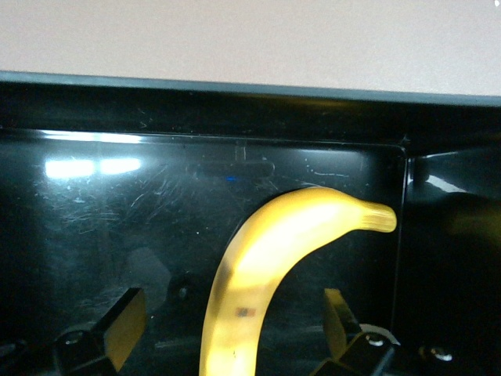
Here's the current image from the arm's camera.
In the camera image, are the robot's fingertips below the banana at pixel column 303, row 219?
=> Yes.
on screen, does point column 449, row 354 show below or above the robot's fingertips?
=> In the picture, point column 449, row 354 is below the robot's fingertips.
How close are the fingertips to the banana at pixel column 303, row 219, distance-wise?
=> The gap from the gripper tips to the banana is around 2.4 inches.
